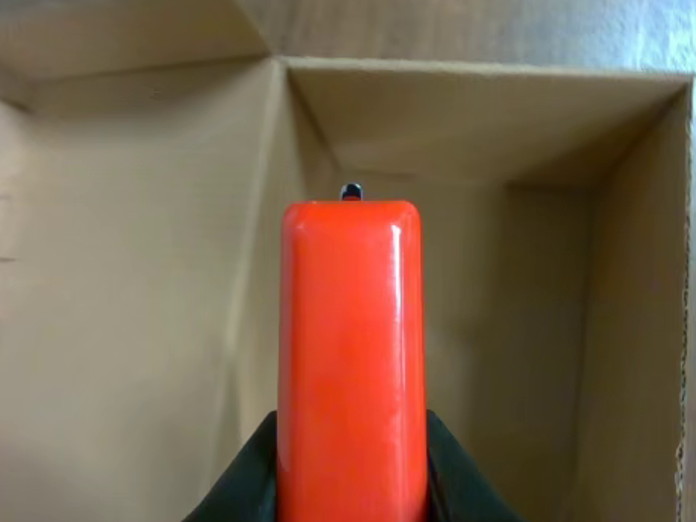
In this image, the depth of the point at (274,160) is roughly 18 cm.
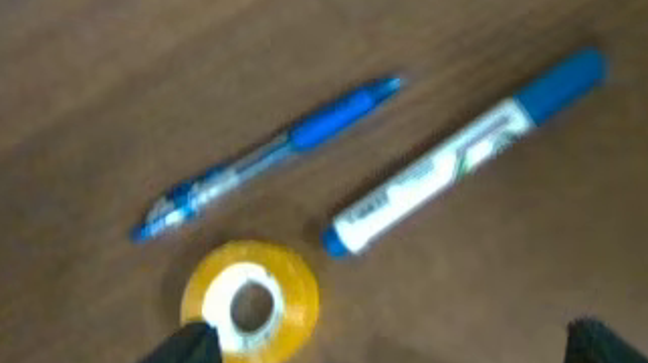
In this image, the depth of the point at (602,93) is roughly 27 cm.
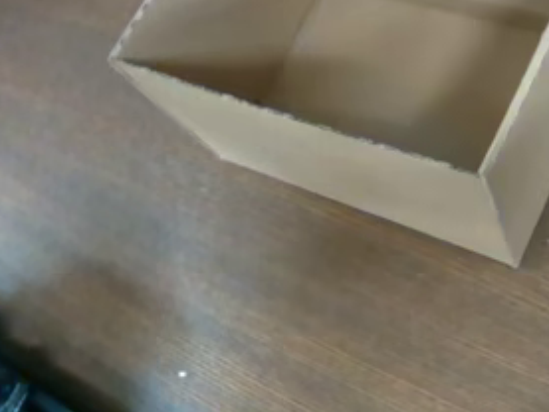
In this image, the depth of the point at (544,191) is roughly 29 cm.
